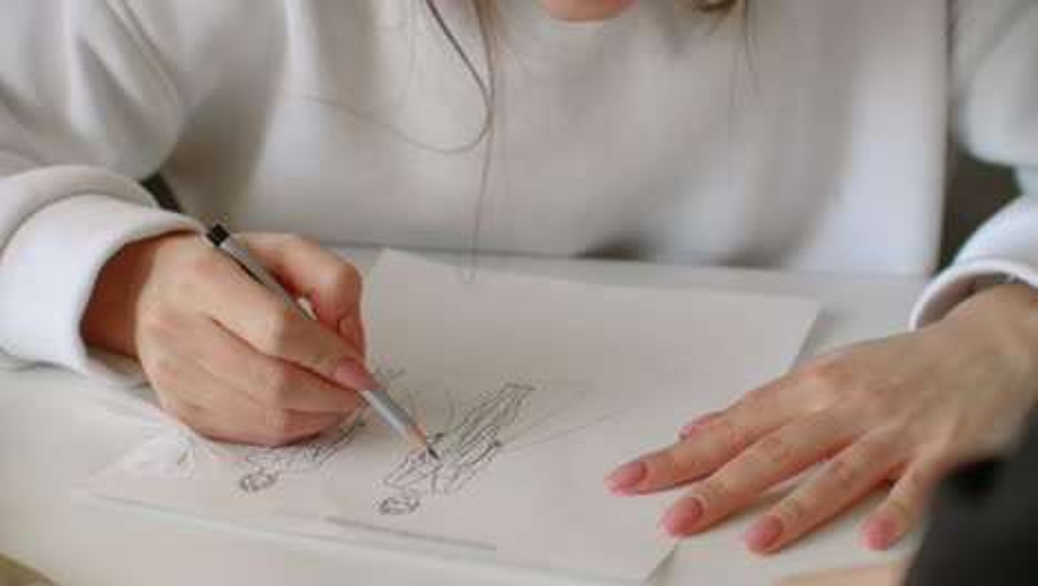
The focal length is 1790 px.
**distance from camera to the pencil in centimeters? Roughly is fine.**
77

